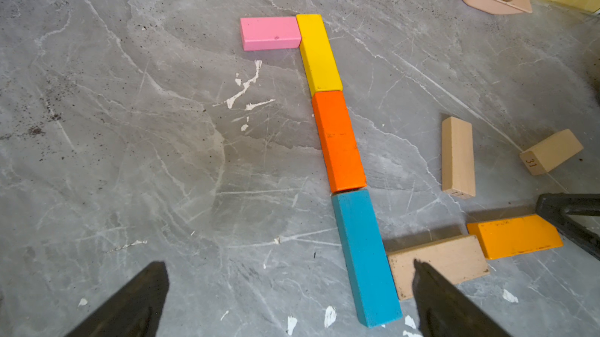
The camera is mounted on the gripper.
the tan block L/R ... right
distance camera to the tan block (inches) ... 10.8
